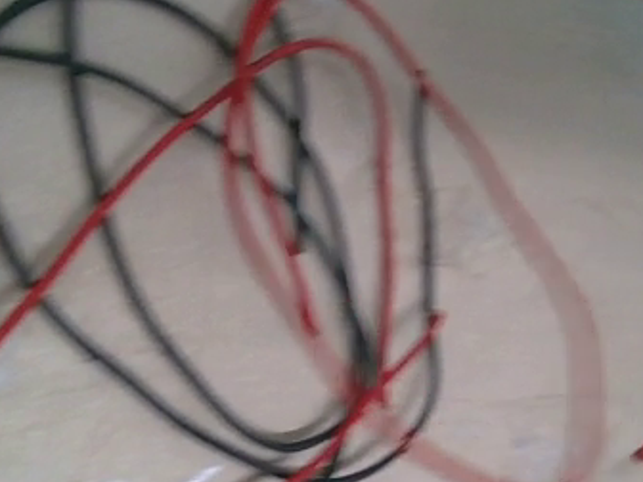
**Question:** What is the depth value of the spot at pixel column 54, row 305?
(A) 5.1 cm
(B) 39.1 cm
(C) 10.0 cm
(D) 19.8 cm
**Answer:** D

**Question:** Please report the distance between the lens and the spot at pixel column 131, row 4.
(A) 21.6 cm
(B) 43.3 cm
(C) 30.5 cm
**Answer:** A

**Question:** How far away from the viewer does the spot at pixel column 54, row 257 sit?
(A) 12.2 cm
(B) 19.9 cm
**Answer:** B

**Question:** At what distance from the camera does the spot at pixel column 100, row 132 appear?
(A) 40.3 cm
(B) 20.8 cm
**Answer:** B

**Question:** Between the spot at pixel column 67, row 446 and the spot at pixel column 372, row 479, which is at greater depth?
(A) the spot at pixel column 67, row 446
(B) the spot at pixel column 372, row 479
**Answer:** B

